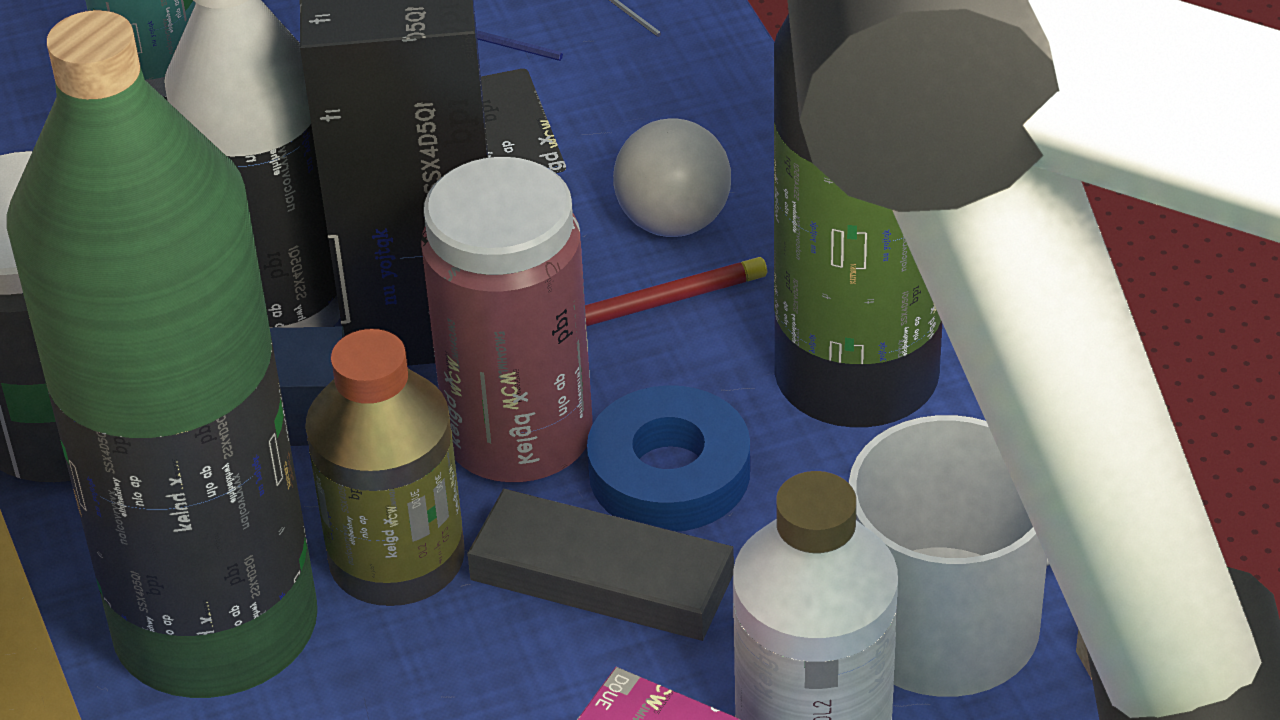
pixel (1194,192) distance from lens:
742 mm
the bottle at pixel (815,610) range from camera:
1052 mm
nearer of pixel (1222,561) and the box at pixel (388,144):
pixel (1222,561)
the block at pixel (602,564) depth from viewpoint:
1185 mm
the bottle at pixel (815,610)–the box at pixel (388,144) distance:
301 mm
